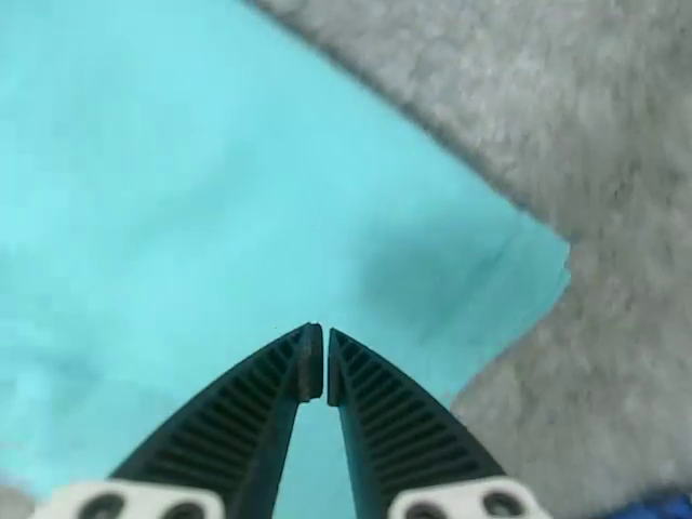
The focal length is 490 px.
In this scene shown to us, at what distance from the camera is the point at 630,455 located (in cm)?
18.8

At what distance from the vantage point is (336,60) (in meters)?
0.134

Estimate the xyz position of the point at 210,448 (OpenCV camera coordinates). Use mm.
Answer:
(-23, 34, 87)

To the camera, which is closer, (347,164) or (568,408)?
(347,164)

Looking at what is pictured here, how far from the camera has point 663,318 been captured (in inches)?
6.64

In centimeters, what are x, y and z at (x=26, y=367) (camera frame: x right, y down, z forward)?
(-10.0, 3.5, 15.6)

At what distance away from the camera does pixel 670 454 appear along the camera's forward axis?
0.190 m

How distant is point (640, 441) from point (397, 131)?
15.1 centimetres

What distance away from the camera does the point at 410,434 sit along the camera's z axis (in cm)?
9.0

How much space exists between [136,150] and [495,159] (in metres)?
0.103

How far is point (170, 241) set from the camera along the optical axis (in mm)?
147

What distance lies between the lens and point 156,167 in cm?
14.0

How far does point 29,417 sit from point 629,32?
0.218 meters

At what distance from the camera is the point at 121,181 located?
14.0cm

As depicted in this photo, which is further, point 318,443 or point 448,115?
point 318,443

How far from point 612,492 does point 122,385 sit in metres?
0.188

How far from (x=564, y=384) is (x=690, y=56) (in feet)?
0.362

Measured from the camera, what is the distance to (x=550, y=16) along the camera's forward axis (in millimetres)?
134

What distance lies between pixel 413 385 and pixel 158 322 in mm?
89

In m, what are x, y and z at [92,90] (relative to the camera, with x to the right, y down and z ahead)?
(-0.067, -0.044, 0.132)
